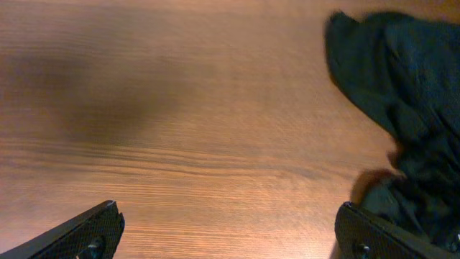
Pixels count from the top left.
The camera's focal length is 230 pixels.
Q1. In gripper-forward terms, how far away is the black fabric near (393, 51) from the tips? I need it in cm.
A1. 31.0 cm

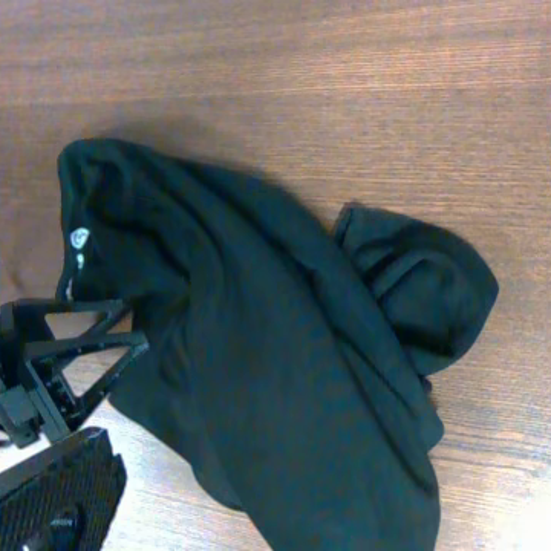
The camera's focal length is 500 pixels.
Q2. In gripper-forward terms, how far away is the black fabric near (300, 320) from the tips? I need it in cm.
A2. 24.2 cm

